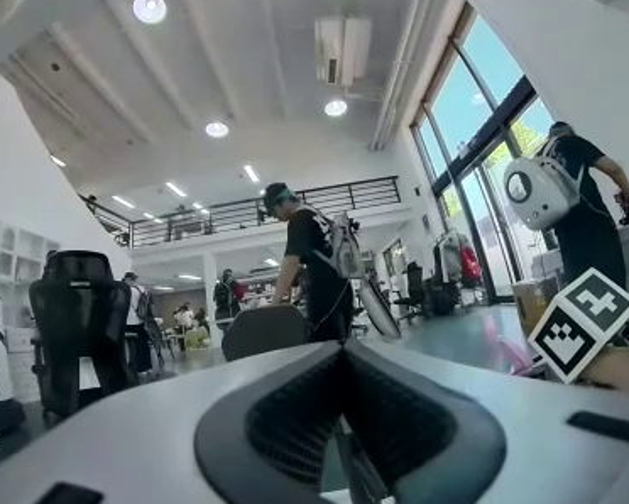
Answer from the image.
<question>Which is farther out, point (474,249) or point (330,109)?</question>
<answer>point (330,109)</answer>
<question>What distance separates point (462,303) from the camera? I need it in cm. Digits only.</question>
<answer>414</answer>
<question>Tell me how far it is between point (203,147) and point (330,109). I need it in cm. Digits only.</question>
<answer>376</answer>
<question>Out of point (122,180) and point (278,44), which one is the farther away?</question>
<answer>point (122,180)</answer>
